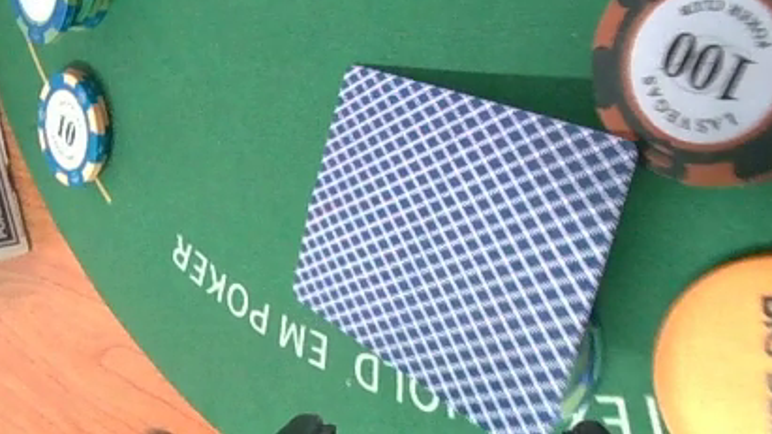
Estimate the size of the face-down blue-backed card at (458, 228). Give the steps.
True size ~ 6.1 cm
Edges: (414, 382), (495, 102)
Size in the image = sqrt((495 - 414)**2 + (382 - 102)**2) = 291 px
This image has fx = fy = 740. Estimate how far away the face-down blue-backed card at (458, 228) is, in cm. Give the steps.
Distance from the camera = focal length * true size / size in the image = 740 * 6.1 / 291 = 15.5 cm
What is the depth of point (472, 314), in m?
0.148
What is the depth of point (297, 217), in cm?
20.1
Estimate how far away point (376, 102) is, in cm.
17.2
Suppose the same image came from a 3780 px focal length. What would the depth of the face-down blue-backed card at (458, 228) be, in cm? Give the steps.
Distance from the camera = focal length * true size / size in the image = 3780 * 6.1 / 291 = 79.2 cm
